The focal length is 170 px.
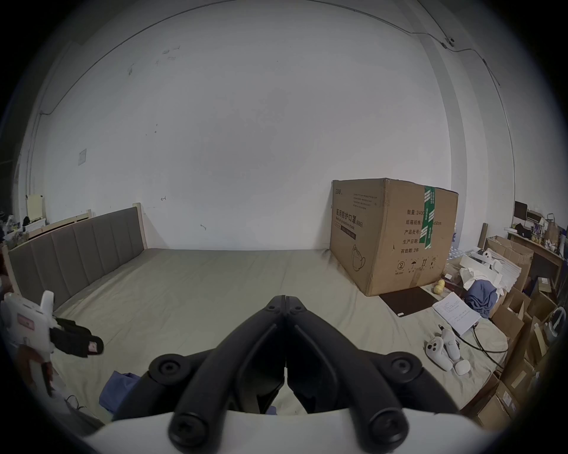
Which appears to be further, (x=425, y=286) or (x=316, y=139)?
(x=316, y=139)

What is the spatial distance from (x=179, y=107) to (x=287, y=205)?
3.727 feet

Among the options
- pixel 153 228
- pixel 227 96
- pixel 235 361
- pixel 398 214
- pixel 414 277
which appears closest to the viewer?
pixel 235 361

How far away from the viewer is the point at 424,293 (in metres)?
0.58

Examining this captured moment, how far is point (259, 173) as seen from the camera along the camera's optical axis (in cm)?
107.7

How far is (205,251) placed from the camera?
1120 mm

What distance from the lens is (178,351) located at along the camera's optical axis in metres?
0.34

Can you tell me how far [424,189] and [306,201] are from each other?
748 mm

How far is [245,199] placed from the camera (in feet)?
3.65

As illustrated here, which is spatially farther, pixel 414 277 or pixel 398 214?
pixel 414 277

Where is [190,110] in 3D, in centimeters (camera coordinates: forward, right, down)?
(91.4, -68.9, -86.3)

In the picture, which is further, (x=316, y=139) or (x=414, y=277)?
(x=316, y=139)

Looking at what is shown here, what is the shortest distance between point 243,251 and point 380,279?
33.90 inches

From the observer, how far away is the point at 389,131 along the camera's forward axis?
102.7cm

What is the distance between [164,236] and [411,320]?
5.238 ft

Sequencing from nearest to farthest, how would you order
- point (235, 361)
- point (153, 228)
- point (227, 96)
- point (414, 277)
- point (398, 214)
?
point (235, 361) → point (398, 214) → point (414, 277) → point (227, 96) → point (153, 228)

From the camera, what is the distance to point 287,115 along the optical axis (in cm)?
98.6

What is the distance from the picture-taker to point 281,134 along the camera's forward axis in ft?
3.34

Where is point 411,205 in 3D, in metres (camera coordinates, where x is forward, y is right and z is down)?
(0.544, 0.509, -0.086)

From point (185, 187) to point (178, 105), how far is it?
670 millimetres

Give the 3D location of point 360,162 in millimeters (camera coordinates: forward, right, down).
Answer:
(1091, 560, -475)

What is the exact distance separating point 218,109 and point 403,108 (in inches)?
59.72

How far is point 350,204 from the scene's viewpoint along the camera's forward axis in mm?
849
